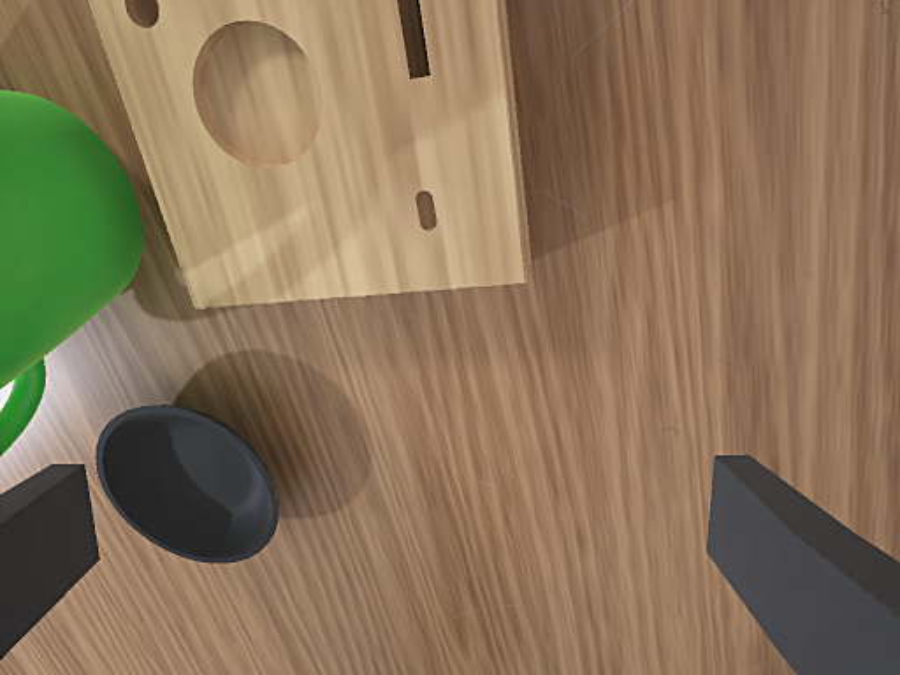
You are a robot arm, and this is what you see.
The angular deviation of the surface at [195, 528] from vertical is 45°.
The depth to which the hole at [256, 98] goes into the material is 0.007 m.
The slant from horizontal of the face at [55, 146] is 82°.
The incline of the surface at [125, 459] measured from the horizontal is 49°.
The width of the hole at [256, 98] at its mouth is 0.038 m.
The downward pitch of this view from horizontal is 62°.
